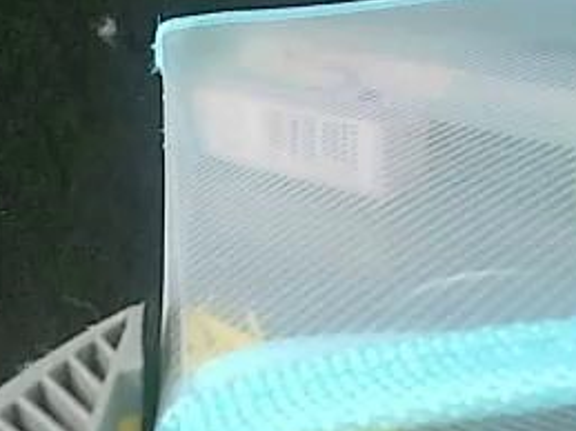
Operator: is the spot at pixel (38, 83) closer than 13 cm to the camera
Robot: No.
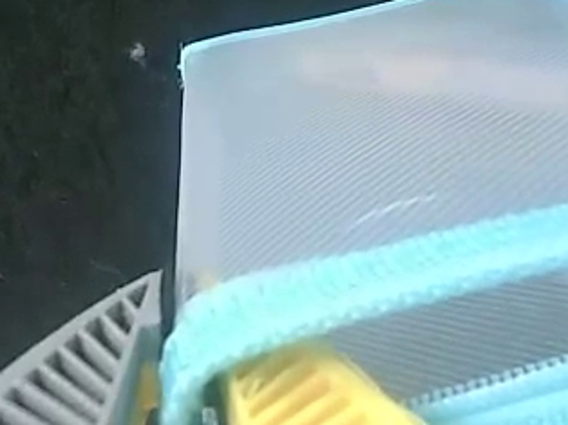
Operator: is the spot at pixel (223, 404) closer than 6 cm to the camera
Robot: No.
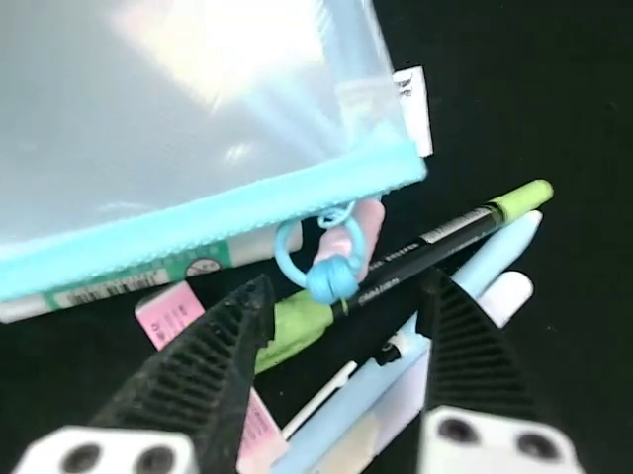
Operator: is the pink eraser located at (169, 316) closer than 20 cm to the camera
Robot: Yes.
